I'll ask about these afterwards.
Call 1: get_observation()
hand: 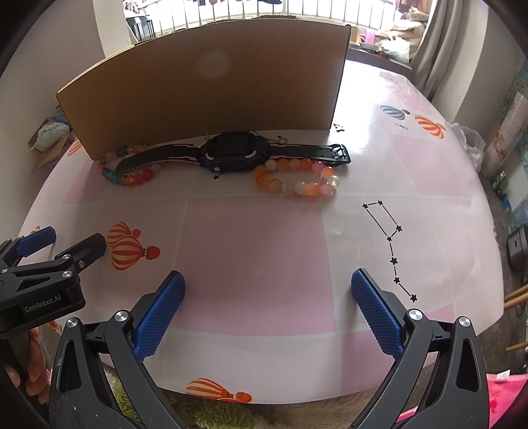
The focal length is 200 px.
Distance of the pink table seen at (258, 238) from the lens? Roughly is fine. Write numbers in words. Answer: Five inches.
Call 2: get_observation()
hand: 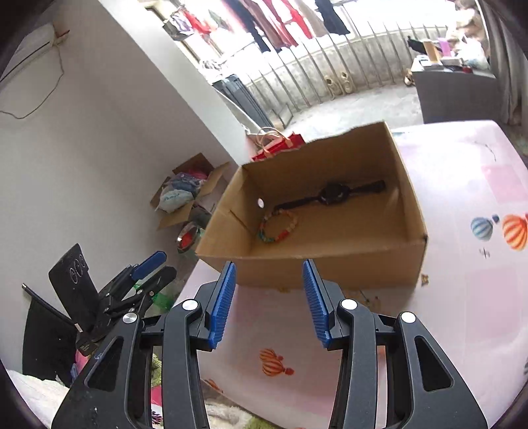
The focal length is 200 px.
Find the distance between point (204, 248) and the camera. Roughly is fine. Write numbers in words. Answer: Twelve inches.
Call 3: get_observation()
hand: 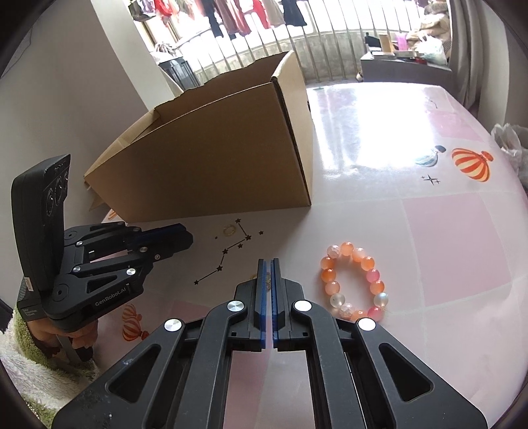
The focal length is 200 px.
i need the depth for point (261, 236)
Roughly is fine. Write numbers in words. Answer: Seven inches.
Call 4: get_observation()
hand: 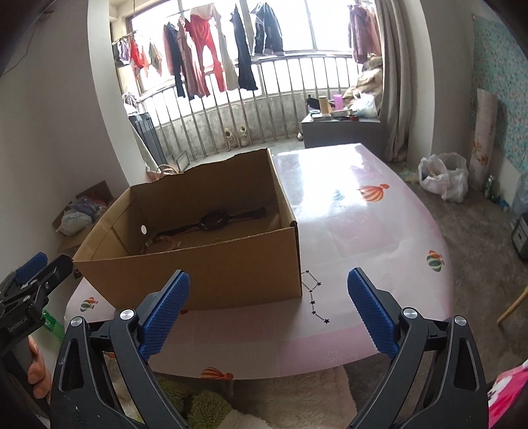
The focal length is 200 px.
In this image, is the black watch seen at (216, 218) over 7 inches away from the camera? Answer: Yes.
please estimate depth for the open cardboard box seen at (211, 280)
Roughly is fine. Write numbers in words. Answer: Seven inches.
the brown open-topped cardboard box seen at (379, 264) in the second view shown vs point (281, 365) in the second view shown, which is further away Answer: Point (281, 365) in the second view shown.
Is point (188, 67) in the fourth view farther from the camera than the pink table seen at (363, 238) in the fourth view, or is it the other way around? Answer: Point (188, 67) in the fourth view.
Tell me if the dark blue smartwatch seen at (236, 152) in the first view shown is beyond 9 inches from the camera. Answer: No.
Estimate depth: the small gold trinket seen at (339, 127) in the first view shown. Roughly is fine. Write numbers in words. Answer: Seven inches.
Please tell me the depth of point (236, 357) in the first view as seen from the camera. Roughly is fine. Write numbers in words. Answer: Three inches.
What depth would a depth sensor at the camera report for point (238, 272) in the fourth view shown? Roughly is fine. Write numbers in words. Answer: Seven inches.
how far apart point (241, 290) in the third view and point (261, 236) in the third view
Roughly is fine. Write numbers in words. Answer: Four inches.
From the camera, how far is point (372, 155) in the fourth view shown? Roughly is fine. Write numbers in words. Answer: Nineteen inches.
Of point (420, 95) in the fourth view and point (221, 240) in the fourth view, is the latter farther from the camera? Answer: No.
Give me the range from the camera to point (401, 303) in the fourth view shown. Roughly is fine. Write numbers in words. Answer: Seven inches.
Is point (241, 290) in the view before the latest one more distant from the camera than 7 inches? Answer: No.
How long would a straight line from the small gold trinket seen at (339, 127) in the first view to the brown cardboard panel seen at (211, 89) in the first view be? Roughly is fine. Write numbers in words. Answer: Five inches.
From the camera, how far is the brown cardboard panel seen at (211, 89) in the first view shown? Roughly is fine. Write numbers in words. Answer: Five inches.
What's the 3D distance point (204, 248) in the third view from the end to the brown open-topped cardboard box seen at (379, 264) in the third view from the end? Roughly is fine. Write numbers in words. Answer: Ten inches.
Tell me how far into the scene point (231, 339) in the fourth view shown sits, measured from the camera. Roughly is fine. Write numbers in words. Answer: Seven inches.
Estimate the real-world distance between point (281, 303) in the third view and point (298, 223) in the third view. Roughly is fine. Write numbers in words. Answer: Four inches.
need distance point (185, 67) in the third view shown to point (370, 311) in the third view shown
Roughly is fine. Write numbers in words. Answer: Seventy-four inches.
